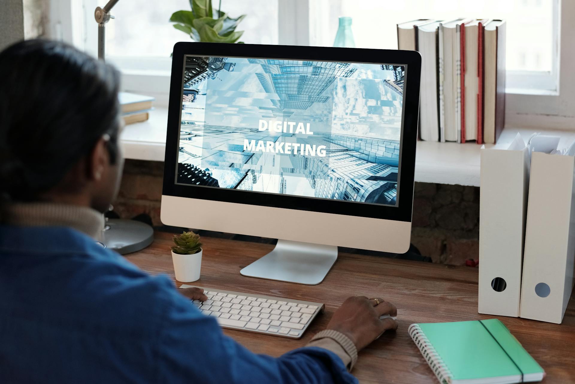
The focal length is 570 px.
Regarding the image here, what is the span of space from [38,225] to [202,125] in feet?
2.16

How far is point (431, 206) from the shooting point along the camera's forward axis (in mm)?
1558

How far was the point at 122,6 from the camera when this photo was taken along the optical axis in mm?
2031

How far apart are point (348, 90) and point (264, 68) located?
0.62 feet

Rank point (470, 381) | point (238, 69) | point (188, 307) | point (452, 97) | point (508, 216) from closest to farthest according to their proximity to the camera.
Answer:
point (188, 307) < point (470, 381) < point (508, 216) < point (238, 69) < point (452, 97)

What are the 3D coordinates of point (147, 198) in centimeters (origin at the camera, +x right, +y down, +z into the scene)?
(-45, 2, 185)

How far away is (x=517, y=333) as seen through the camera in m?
1.01

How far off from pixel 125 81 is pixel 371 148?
1.16 m

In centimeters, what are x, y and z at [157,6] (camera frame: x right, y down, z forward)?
(-45, -65, 199)

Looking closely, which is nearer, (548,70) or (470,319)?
(470,319)

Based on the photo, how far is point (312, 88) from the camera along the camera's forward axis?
120cm

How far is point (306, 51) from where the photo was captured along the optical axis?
120 centimetres

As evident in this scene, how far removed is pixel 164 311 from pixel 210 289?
0.53m

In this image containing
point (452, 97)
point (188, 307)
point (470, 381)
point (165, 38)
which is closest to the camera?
point (188, 307)

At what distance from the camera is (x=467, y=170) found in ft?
4.25

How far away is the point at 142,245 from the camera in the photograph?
143 cm

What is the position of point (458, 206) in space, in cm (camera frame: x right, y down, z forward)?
(46, 4, 153)

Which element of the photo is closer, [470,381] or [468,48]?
[470,381]

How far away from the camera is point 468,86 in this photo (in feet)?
4.76

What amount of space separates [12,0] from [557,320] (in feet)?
5.97

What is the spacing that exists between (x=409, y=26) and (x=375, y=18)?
303mm

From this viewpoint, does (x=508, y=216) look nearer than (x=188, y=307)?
No

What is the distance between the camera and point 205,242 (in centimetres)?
148
